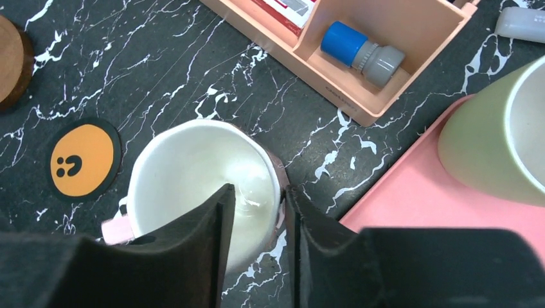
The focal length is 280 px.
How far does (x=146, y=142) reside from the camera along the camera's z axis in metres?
0.272

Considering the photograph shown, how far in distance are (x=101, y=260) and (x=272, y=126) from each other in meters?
0.221

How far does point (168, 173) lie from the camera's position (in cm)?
15.5

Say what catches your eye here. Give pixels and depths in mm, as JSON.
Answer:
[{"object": "orange marked coaster", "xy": [85, 168], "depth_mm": 276}, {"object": "pink cup", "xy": [193, 167], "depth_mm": 163}]

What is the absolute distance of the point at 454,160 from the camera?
0.634 feet

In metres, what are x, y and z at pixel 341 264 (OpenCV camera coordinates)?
(0.011, 0.018, 0.045)

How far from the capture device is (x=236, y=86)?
0.263 metres

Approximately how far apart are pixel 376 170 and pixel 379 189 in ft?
0.055

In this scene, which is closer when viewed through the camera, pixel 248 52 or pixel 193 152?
pixel 193 152

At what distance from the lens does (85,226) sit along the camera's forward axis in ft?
0.898

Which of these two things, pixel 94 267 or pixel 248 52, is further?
pixel 248 52

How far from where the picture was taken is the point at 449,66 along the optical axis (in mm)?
238

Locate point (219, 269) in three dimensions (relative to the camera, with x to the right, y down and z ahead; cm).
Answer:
(-2.2, 4.6, 11.5)

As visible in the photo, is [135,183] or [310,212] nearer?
[310,212]

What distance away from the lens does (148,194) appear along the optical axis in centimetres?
14.9

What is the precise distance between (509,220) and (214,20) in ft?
1.024

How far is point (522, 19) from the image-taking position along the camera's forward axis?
0.724 ft

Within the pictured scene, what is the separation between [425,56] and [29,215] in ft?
1.294
